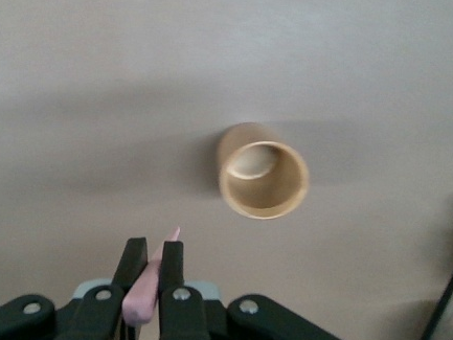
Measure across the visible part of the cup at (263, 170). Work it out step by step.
Physical span ≈ 8.8 cm
Edge pixels: (219, 170), (308, 170)
Span in the image = 308 - 219 = 89 px
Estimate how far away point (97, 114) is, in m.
0.52
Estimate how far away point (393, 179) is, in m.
0.51
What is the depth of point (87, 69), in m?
0.51
